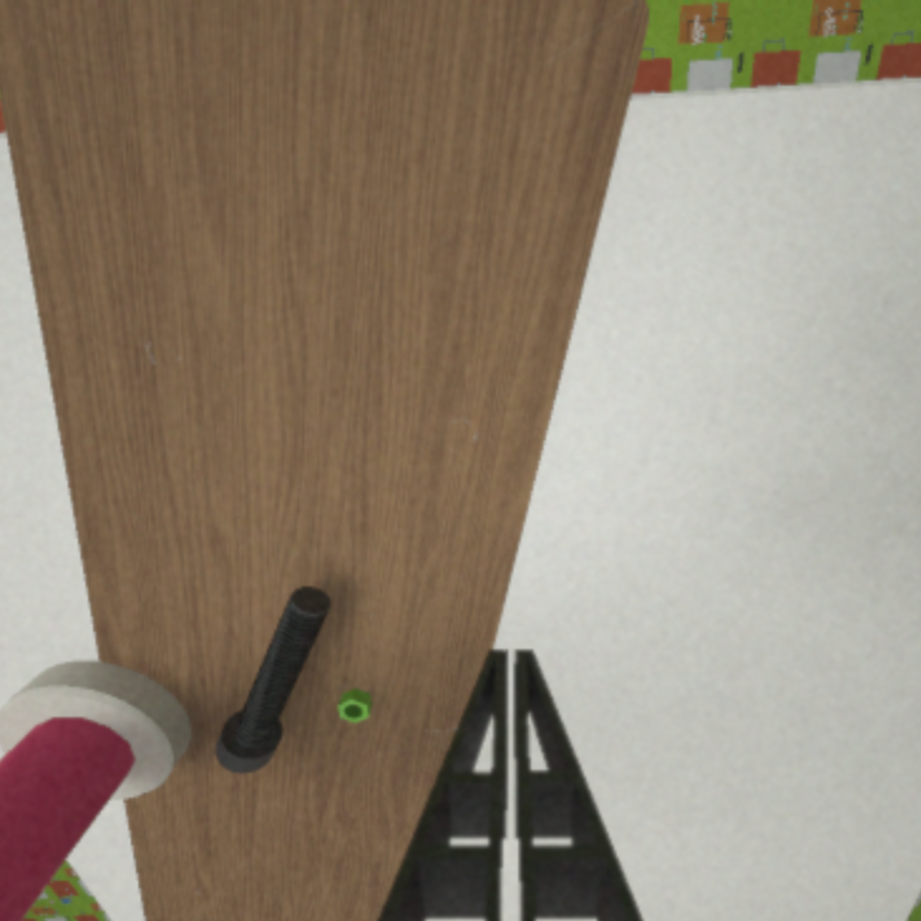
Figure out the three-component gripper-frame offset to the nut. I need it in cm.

left 9.1, then down 15.9, then forward 12.8

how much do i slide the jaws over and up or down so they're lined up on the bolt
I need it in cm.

left 12.0, then down 11.6

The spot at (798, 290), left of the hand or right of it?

right

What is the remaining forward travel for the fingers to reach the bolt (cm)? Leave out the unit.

10.5

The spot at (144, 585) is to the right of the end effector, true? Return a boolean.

False

